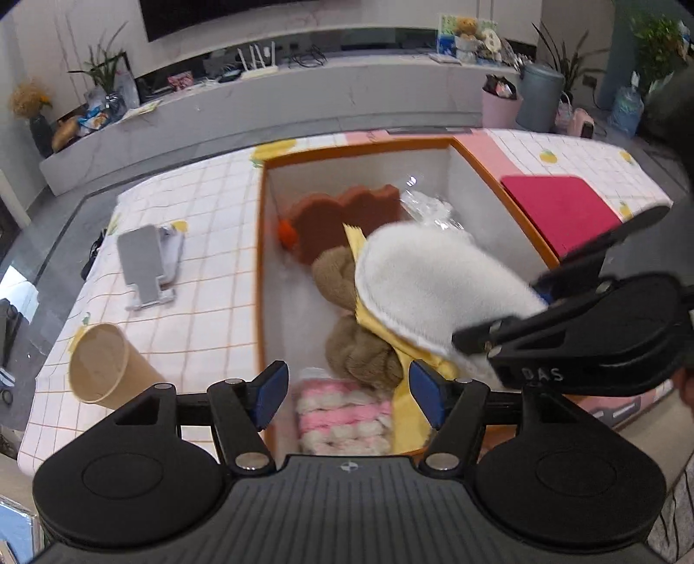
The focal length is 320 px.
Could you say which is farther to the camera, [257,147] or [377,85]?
[377,85]

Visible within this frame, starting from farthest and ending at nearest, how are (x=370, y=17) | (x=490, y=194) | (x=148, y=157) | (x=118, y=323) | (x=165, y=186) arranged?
(x=148, y=157), (x=370, y=17), (x=165, y=186), (x=118, y=323), (x=490, y=194)

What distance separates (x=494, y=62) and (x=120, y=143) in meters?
2.242

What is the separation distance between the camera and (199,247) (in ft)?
1.170

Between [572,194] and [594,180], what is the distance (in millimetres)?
363

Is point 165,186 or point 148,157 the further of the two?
point 148,157

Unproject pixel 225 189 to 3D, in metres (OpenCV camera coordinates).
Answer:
(-0.177, -0.147, 0.433)

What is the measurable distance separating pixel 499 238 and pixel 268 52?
69.64 inches

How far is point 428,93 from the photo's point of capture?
4.848ft

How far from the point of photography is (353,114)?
5.083 ft

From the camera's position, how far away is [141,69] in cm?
128.0

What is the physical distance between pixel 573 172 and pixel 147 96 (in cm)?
212.5

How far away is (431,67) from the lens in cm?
136.2

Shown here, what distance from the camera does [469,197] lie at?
11.50 inches

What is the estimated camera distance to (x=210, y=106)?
1381 millimetres

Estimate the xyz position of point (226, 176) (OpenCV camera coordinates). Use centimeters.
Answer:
(-18.8, -17.6, 45.7)

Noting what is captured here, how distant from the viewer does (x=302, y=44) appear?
141.0 centimetres

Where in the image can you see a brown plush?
(347, 304)
